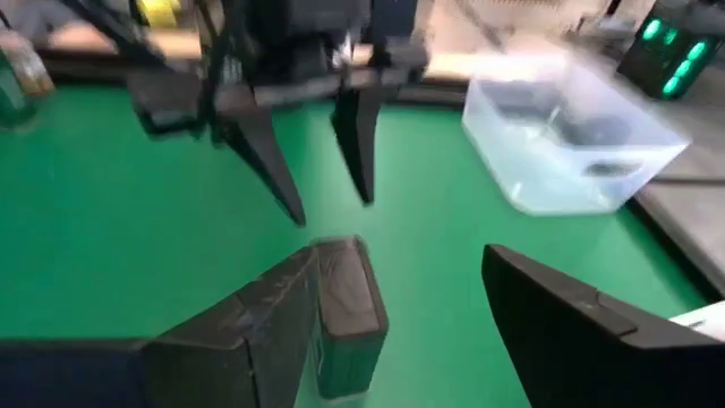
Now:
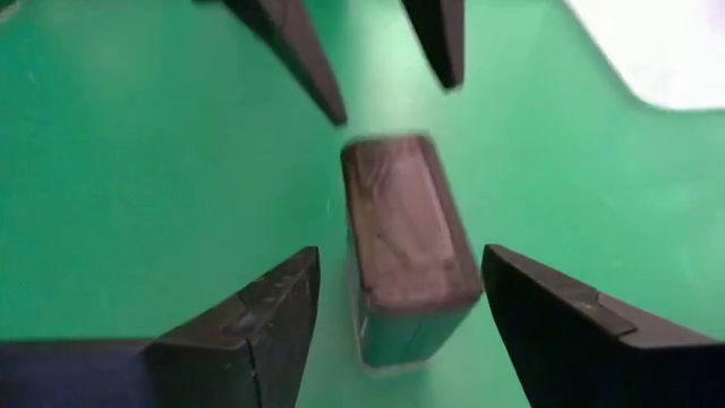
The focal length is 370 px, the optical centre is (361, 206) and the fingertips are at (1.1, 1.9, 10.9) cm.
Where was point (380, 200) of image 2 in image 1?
[331, 276]
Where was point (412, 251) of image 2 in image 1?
[351, 305]
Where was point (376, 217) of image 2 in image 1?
[330, 286]
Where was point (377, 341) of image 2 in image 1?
[328, 372]
